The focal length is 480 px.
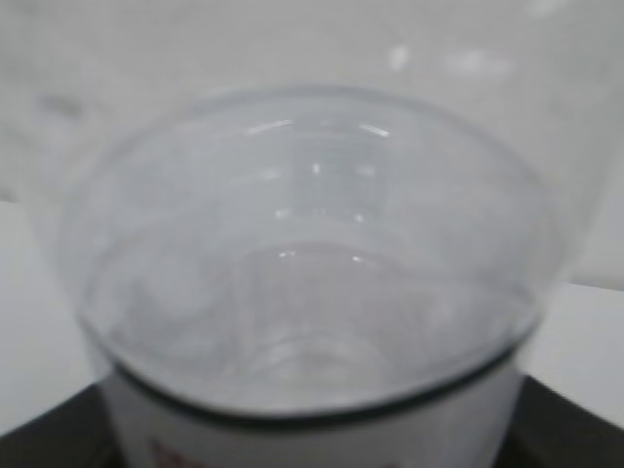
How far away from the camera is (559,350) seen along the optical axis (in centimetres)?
31.3

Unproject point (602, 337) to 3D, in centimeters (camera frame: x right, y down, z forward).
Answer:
(19.4, 8.2, 32.5)

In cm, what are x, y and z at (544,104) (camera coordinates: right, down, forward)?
(15.9, -7.7, 33.3)

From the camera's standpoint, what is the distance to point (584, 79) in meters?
0.32

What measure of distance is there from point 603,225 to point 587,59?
123 millimetres

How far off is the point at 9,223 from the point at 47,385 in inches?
7.06

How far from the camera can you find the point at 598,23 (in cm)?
29.8

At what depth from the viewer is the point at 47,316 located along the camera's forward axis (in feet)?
1.01

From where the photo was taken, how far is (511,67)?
1.076ft

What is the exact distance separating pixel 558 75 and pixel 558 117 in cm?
2.9

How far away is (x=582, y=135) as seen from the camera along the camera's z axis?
333 millimetres

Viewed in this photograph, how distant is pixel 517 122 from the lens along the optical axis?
0.34 m

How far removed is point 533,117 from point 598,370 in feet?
0.56

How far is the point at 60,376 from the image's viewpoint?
0.887ft

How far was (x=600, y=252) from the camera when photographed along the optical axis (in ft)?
1.21

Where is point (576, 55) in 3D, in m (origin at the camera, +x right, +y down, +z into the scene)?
(0.170, -0.104, 0.312)
